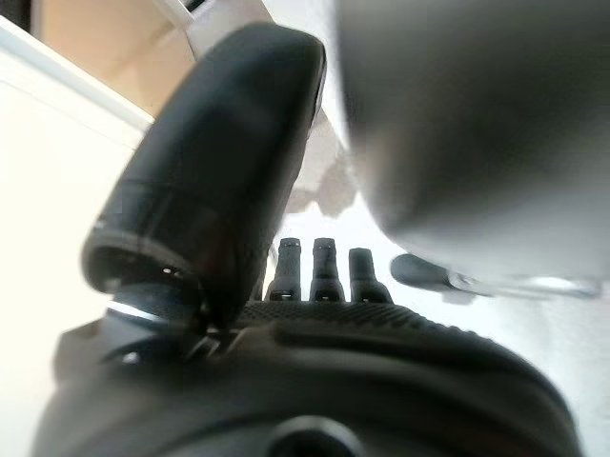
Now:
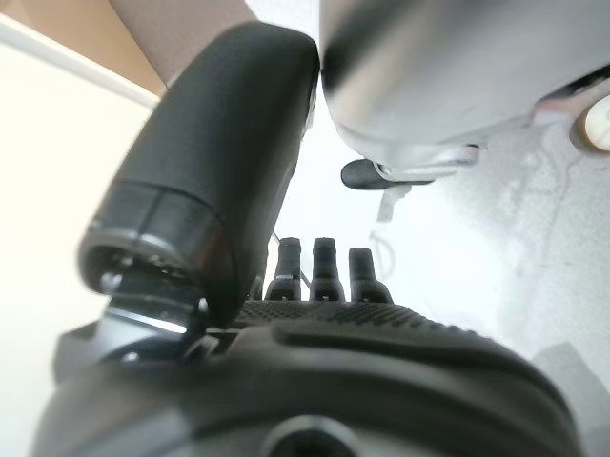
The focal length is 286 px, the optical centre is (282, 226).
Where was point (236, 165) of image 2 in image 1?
on the gripper
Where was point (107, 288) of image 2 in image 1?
on the gripper
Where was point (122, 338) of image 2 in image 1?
moved
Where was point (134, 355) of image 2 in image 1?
moved
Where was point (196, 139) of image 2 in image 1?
moved
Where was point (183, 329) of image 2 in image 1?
moved
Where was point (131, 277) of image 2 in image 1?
on the gripper
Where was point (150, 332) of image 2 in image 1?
moved
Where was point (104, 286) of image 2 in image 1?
on the gripper
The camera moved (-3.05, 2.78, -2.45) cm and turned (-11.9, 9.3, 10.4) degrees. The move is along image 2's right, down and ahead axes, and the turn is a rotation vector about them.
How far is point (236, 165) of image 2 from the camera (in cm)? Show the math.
In image 1: it moves with the camera, so can't triangulate
Depth by eye ~ 5.7 cm
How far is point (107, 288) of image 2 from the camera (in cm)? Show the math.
In image 1: it moves with the camera, so can't triangulate
Depth by eye ~ 5.8 cm
